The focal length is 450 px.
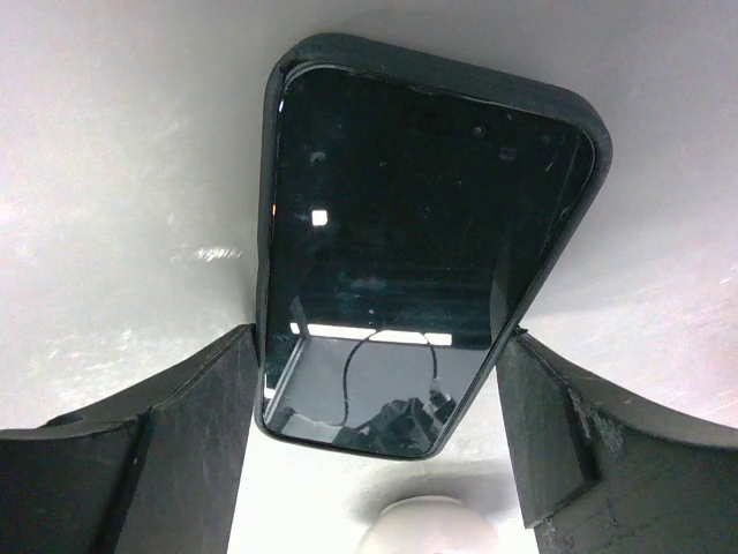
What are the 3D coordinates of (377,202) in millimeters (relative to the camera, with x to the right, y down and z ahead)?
(1, -18, 109)

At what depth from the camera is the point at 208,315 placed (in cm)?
14.9

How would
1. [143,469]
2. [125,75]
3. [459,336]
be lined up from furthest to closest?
[459,336], [125,75], [143,469]

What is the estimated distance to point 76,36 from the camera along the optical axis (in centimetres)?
9.2

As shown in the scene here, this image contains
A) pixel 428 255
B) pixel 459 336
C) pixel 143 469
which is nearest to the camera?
pixel 143 469

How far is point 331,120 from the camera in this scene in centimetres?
9.6

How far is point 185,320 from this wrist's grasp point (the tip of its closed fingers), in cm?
6.4

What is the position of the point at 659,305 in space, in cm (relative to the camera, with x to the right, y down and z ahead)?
(10.2, 1.0, 16.0)

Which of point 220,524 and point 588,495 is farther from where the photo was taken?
point 220,524

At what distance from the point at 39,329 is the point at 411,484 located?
0.190 metres

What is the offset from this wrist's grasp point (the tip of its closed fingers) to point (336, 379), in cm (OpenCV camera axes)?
(-1.4, 1.6, 0.6)

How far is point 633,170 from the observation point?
0.122m

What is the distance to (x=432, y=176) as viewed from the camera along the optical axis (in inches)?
4.08

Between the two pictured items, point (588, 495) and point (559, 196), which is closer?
point (588, 495)

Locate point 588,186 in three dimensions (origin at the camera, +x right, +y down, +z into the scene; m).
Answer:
(0.051, -0.022, 0.107)

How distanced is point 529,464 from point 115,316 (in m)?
0.132

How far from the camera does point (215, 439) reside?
10.3cm

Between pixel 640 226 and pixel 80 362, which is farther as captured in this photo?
pixel 80 362

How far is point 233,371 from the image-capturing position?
117mm

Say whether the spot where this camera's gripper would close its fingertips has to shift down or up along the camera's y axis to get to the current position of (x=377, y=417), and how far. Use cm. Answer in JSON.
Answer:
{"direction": "down", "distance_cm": 3.3}

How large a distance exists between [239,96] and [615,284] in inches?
5.12

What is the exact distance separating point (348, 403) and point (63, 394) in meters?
0.111

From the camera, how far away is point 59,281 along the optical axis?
135 mm

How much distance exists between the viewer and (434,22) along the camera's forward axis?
9.4 cm

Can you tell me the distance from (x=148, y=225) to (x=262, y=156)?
0.041m

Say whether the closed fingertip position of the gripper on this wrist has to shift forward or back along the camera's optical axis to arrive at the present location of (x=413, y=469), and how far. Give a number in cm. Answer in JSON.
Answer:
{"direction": "forward", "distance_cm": 8.4}

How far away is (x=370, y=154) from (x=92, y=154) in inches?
2.69
